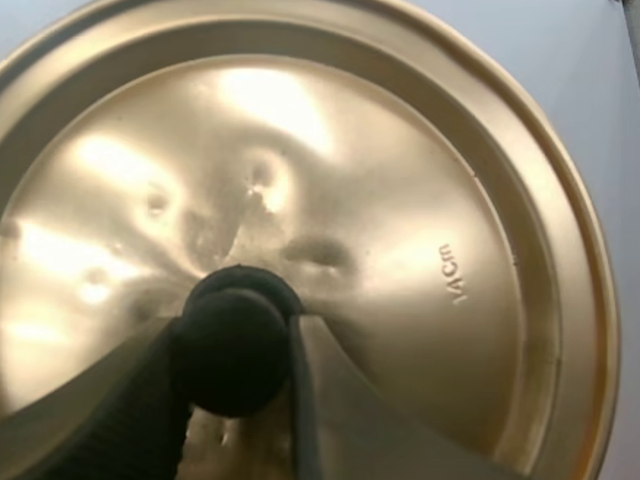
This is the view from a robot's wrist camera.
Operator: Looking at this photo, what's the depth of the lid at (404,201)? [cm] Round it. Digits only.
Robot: 15
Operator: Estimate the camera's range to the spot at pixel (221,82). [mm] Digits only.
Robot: 151
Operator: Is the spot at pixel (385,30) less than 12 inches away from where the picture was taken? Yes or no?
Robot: yes
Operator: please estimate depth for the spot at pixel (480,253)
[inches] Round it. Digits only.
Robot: 6
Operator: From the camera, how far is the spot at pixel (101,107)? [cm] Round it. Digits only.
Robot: 15
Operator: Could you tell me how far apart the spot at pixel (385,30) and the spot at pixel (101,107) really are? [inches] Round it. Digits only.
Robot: 3
